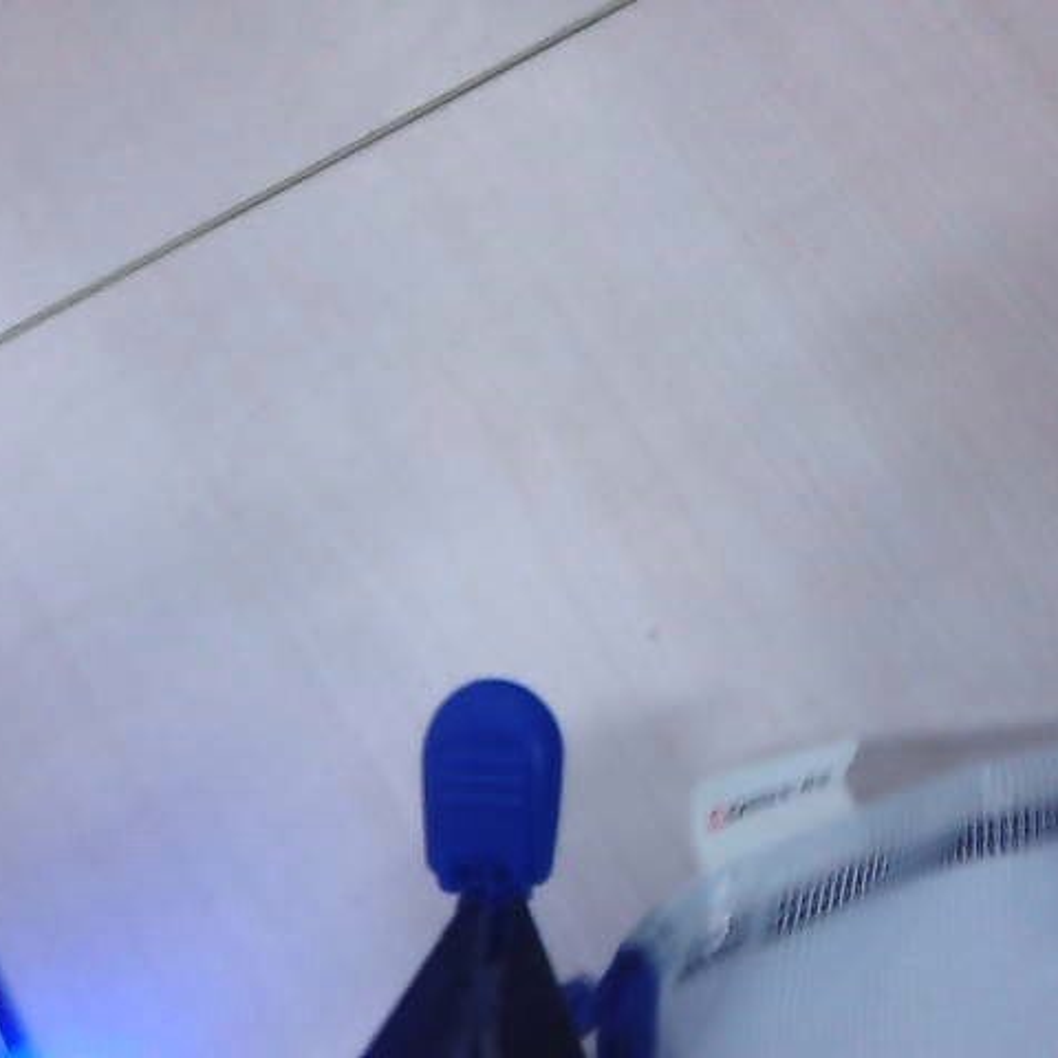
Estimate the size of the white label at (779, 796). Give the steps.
Real size ≈ 4.0 cm
Endpoints: (692, 829), (845, 772)
Apparent size = √((845 − 692)² + (829 − 772)²) = 163 px
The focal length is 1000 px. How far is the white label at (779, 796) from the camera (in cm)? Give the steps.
Depth = focal length × real size ÷ apparent size = 1000 × 4.0 ÷ 163 = 24.5 cm
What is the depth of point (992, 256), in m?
0.267
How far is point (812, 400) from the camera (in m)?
0.263
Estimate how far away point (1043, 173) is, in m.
0.270
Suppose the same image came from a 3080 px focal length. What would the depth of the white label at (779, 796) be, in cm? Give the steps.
Depth = focal length × real size ÷ apparent size = 3080 × 4.0 ÷ 163 = 75.6 cm
